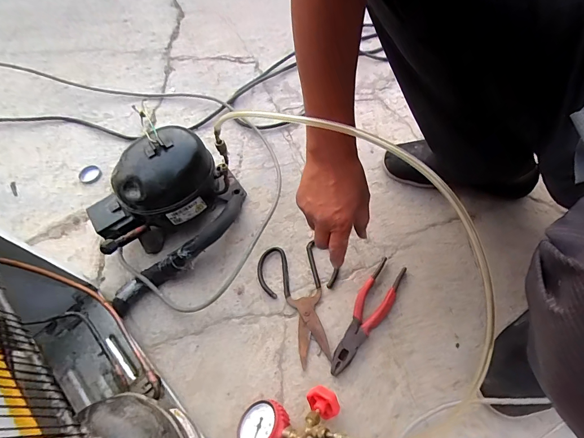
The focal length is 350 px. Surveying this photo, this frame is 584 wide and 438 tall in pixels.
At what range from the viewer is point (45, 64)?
3.075 feet

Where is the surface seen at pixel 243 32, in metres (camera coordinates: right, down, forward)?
(-0.119, -0.474, 0.905)

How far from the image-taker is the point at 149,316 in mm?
580

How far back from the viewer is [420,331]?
0.52 meters

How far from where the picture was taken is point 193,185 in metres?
0.55

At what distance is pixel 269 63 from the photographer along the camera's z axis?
0.84 metres

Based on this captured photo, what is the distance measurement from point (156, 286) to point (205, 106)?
0.41m

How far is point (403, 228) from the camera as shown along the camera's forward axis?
1.963ft

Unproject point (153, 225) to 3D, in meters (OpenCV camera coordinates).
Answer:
(-0.230, 0.011, 0.610)

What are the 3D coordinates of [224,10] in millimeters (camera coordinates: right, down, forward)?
(-179, -564, 968)

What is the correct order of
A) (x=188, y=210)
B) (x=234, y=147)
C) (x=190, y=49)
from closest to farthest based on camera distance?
1. (x=188, y=210)
2. (x=234, y=147)
3. (x=190, y=49)

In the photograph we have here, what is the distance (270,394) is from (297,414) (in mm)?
48

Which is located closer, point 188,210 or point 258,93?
point 188,210

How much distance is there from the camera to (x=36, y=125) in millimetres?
849

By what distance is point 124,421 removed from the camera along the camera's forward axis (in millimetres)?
342

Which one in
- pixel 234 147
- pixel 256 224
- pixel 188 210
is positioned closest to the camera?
pixel 188 210

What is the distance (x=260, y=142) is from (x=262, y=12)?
429mm

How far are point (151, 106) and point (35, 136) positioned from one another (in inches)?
10.20

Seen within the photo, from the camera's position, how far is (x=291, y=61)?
822 mm

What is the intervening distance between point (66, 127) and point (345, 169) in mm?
717

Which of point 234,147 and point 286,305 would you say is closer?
point 286,305

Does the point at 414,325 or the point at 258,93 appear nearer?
the point at 414,325

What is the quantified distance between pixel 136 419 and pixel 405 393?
1.111ft
